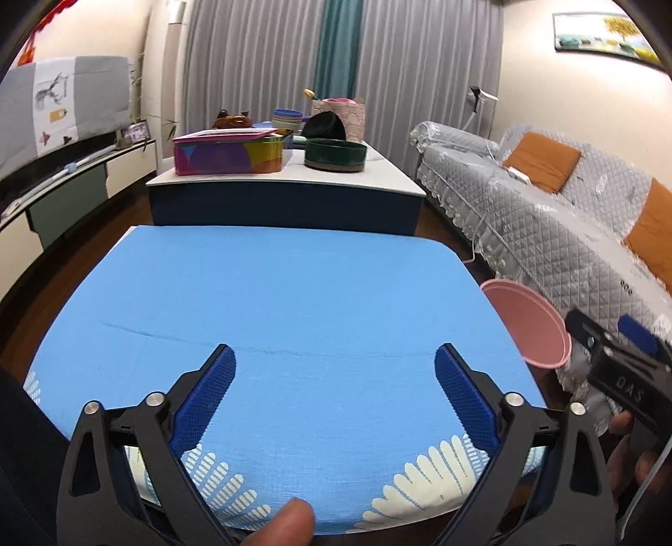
The photo places the spot at pixel x=523, y=127 at a depth of 132.2 cm.
The camera sees the spot at pixel x=317, y=441 at a depth of 19.4 cm.
Between the spot at pixel x=307, y=462 and the spot at pixel x=156, y=333, the more distant from the lens is the spot at pixel x=156, y=333.
The photo places the spot at pixel x=136, y=171 at a depth of 121.6 cm.
The spot at pixel x=245, y=486 has a depth from the camera of 14.7 cm.
